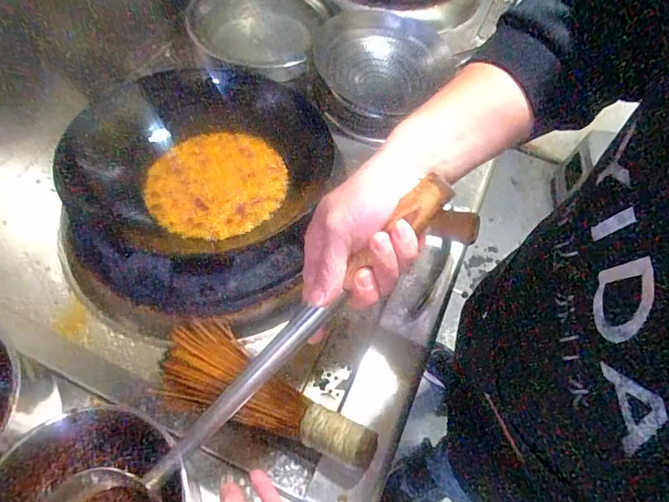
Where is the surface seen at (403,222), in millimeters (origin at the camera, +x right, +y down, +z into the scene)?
(49, -20, 321)

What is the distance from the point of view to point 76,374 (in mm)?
558

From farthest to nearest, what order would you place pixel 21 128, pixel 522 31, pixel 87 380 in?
pixel 21 128 > pixel 87 380 > pixel 522 31

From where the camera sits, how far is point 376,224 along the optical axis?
0.33m

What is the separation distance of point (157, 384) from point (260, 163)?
356 mm

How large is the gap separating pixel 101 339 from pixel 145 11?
1.997 ft

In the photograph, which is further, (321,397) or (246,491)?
(321,397)

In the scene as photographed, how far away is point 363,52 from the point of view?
869mm

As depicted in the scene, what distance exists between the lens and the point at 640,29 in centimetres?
32.6

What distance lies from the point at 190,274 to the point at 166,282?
31mm

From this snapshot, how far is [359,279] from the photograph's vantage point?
0.33m

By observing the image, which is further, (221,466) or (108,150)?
(108,150)

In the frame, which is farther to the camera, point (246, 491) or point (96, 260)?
point (96, 260)

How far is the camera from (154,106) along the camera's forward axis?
2.312ft

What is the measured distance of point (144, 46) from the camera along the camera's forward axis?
2.848 ft

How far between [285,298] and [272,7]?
622 millimetres

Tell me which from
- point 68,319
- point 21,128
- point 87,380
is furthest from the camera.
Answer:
point 21,128

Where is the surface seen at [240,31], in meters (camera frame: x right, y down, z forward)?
(-0.180, -0.420, 0.862)

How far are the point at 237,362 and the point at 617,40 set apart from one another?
50.5 cm

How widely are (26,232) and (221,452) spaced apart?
49.7cm

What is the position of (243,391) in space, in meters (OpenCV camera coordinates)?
(-0.078, 0.121, 0.387)

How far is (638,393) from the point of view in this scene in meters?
0.23

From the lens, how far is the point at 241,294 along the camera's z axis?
60.9 cm
